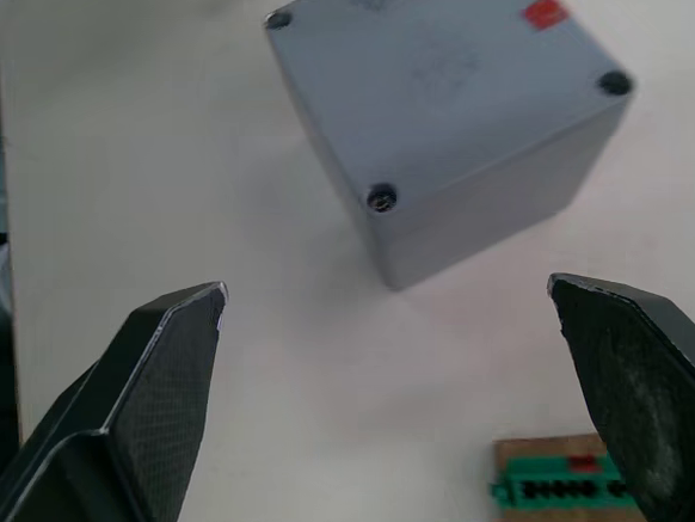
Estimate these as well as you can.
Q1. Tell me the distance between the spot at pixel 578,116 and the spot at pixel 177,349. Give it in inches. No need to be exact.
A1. around 4 in

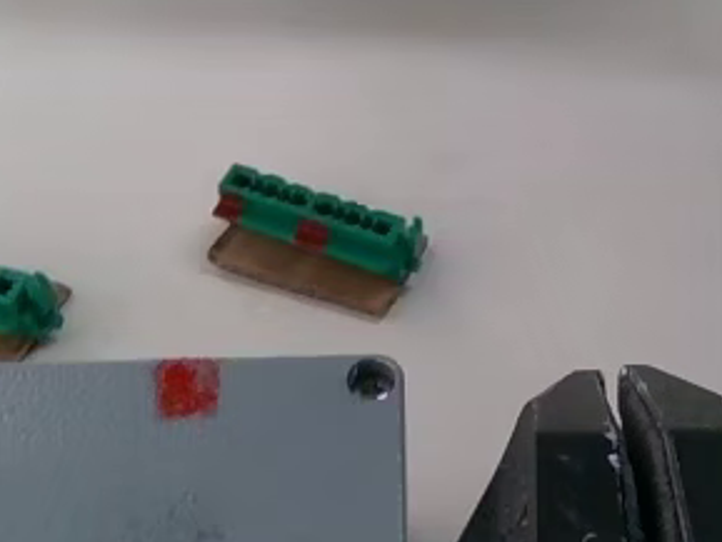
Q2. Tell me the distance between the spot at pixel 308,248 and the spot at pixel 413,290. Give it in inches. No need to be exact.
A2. around 1 in

